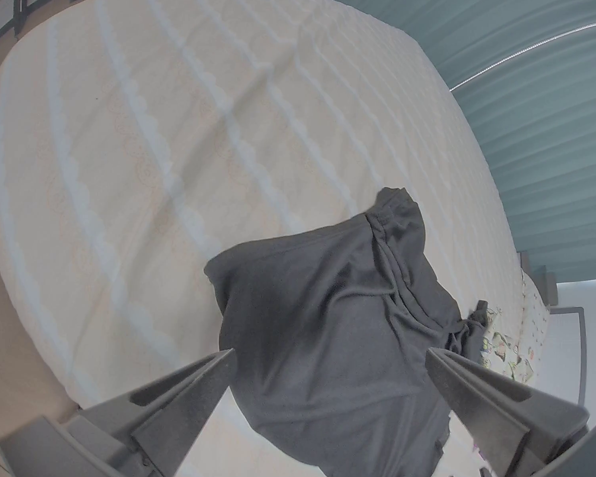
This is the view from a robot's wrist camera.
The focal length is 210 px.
> Does the spot at pixel (415, 430) fall at a range of less than 100 millimetres from the camera?
No
> How far away from the viewer does the spot at pixel (198, 185) sit? Don't use digits.
One hundred sixty-six millimetres
> What depth does the camera see the spot at pixel (354, 160) at? Don't use digits.
Two hundred fifty-six millimetres
> Taking the spot at pixel (417, 73) as the reference, how far behind it is the spot at pixel (513, 207) in depth? Don't use digits.
Four hundred sixty-four millimetres
> the depth at the spot at pixel (376, 315)? Don't use digits.
Two hundred sixteen millimetres
> How far from the spot at pixel (198, 185) is the spot at pixel (417, 73)? Don't use digits.
Seven hundred eighty-two millimetres
> Estimate the distance from the camera to the spot at pixel (377, 78). Don't use digits.
Three hundred fifty-four millimetres
> Now find how far the spot at pixel (415, 430) is from the spot at pixel (513, 207). Don't use digits.
One thousand six hundred thirty-nine millimetres
